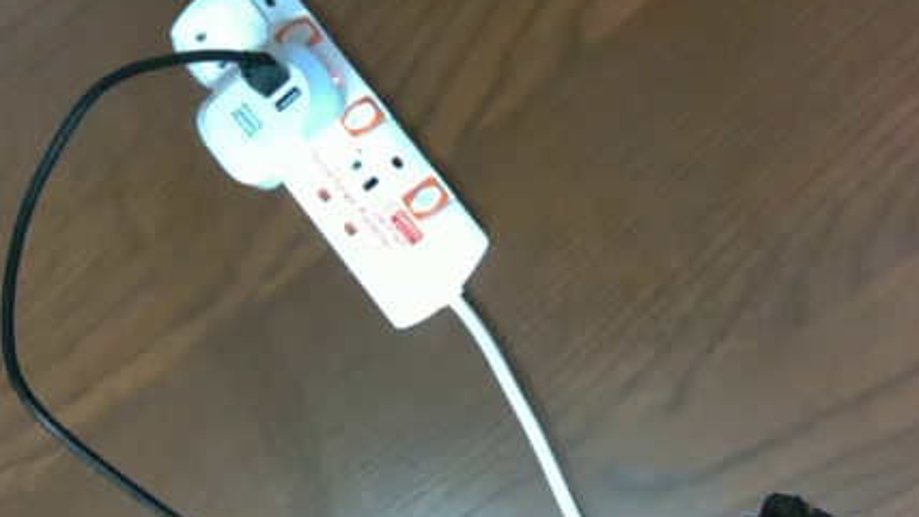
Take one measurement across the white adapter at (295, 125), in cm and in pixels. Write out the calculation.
Real span: about 20.3 cm
Endpoints: (196, 1), (440, 307)
Apparent span = sqrt((440 - 196)^2 + (307 - 1)^2) = 391 px
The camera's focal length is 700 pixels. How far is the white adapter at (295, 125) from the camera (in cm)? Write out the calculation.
Depth = focal length * real span / apparent span = 700 * 20.3 / 391 = 36.3 cm
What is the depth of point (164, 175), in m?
0.40
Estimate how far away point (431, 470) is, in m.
0.38
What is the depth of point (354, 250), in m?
0.36
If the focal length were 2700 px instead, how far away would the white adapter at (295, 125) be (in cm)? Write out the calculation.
Depth = focal length * real span / apparent span = 2700 * 20.3 / 391 = 140.2 cm
